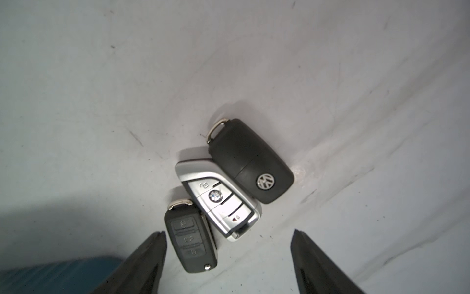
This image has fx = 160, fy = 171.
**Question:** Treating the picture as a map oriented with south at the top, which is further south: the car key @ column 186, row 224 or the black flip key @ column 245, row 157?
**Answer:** The black flip key.

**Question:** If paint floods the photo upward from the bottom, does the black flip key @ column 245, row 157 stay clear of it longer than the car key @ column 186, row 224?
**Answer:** Yes.

